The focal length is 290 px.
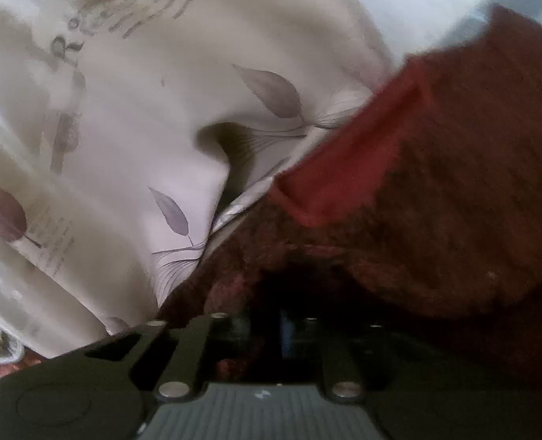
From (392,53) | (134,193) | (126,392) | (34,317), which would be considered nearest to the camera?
(126,392)

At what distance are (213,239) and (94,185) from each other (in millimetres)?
219

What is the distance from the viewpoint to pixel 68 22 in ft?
0.601

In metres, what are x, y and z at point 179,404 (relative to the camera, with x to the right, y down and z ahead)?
(-0.019, 0.038, 0.050)

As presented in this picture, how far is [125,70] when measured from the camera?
228 millimetres

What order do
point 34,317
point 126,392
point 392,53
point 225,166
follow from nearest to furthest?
point 126,392 < point 392,53 < point 225,166 < point 34,317

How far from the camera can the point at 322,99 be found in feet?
0.946

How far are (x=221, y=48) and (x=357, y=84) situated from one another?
14.1cm

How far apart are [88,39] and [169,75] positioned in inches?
3.63

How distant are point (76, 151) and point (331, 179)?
1.229ft

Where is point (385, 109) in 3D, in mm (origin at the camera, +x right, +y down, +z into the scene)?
(90, -87, 208)

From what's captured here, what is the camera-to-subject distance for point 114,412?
0.145 ft

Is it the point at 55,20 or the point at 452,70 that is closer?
the point at 452,70

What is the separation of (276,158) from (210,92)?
0.111 m

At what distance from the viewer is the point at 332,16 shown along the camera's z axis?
0.207 m

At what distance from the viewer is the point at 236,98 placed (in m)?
0.278

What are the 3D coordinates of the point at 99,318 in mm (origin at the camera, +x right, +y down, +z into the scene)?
(-293, 167, 424)

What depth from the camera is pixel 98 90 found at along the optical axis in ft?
0.857

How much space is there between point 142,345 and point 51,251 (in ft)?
1.422

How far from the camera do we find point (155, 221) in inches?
17.19

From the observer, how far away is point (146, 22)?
23.0 cm

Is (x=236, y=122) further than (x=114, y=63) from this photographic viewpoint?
Yes

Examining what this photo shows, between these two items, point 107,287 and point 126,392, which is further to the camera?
point 107,287
